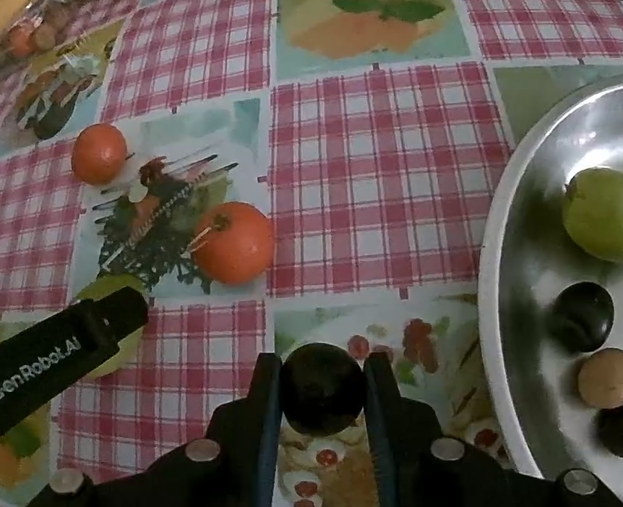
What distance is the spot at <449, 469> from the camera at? 0.071 m
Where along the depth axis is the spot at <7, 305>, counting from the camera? 0.235 m
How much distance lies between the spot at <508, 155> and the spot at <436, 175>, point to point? 0.038 m
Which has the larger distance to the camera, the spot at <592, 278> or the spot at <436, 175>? the spot at <436, 175>
